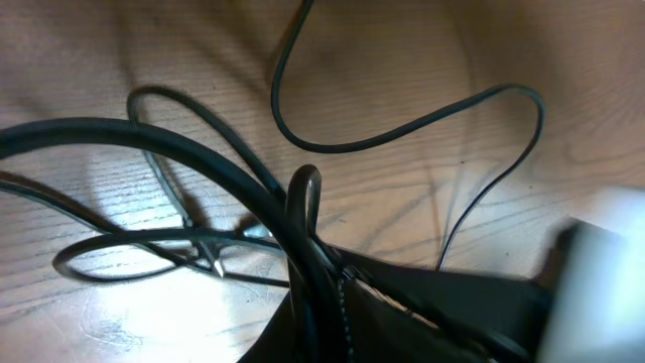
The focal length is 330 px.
Is the surface at [151, 72] further back in the scene than the surface at [399, 171]? Answer: Nope
I want to know how far the surface at [502, 270] is from the camera. Round it. Answer: Approx. 43 centimeters
What's the camera depth reading for the surface at [69, 195]? Round it. Answer: Approx. 18 centimeters
Out of the surface at [316, 293] and the surface at [239, 48], which one is the farther away? Answer: The surface at [239, 48]
Distance between the surface at [43, 228] and the surface at [502, 270] please
Round it. Answer: Approx. 47 centimeters
Tell me how far it is between the surface at [69, 195] and the surface at [151, 72]. Round it. Answer: Approx. 8 centimeters
